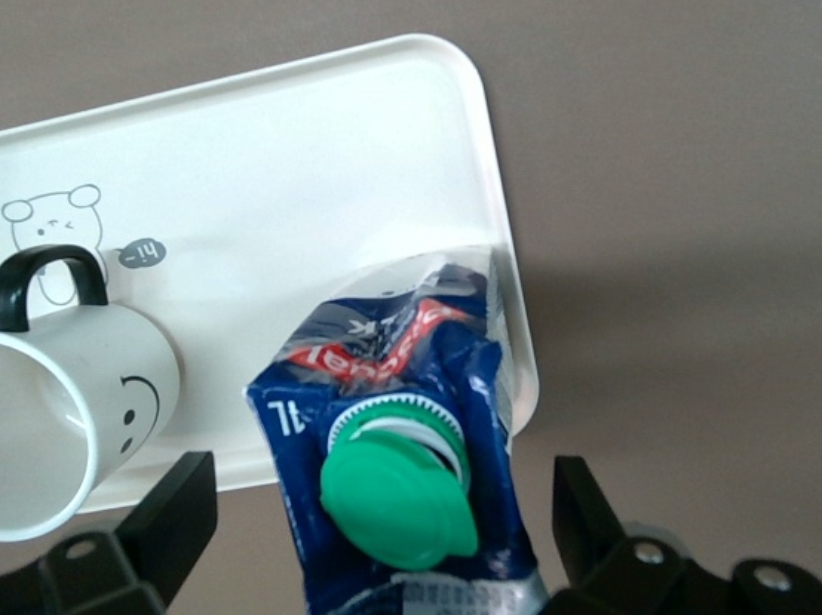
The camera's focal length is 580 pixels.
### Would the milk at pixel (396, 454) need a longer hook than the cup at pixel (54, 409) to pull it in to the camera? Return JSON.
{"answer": "no"}

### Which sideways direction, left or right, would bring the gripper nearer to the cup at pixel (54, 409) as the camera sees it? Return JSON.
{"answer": "left"}

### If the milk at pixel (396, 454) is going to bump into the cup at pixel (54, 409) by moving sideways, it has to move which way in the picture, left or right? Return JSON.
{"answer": "left"}

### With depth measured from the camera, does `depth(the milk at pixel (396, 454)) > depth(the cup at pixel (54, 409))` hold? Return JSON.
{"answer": "no"}

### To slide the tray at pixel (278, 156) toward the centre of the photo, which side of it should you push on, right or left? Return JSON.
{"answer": "left"}

